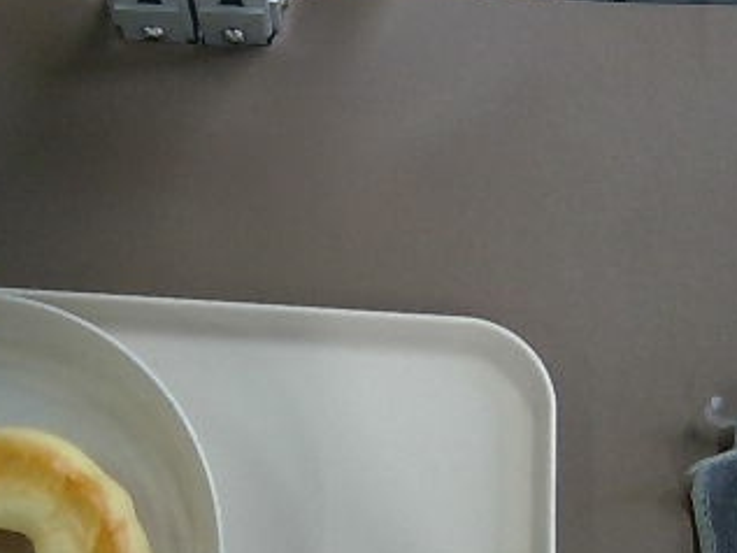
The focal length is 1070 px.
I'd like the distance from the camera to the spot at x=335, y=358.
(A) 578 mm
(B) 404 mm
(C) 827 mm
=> B
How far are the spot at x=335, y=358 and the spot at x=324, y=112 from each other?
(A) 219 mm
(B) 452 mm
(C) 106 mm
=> C
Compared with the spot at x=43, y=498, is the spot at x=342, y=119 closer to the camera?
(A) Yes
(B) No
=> B
